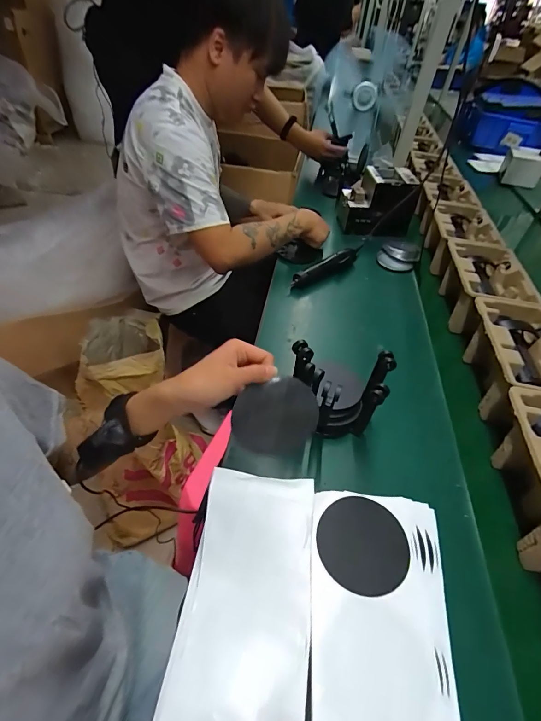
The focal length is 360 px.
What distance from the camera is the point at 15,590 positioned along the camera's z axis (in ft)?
0.75

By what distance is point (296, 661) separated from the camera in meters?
0.32

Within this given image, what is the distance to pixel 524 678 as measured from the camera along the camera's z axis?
385mm

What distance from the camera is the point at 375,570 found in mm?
358

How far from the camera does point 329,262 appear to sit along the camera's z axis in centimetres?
83.1

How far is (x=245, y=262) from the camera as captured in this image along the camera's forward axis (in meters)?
0.79

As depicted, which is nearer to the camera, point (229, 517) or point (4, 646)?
point (4, 646)

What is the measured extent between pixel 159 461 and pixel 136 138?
74.3cm

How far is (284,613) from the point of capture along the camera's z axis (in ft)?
1.11

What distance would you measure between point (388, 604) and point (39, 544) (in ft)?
1.00

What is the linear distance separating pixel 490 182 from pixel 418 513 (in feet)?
5.26

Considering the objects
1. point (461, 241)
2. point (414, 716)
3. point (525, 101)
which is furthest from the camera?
point (525, 101)

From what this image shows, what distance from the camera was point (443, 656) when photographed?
0.32m

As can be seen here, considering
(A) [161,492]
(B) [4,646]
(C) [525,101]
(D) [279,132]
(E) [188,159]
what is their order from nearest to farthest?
1. (B) [4,646]
2. (E) [188,159]
3. (A) [161,492]
4. (D) [279,132]
5. (C) [525,101]

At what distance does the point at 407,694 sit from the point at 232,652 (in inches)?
6.09

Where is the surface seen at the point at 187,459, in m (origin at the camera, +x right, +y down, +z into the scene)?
(-0.254, 0.303, 1.086)

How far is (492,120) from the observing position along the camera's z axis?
5.564 feet

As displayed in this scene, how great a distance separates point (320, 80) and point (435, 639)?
2.35m

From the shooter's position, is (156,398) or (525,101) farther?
(525,101)

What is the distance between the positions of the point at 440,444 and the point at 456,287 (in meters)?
0.41

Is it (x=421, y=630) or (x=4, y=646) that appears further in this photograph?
(x=421, y=630)

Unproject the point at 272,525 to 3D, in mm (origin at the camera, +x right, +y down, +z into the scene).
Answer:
(2, 169, 364)

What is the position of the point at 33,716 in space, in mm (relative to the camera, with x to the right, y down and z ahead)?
(-154, 232, 232)
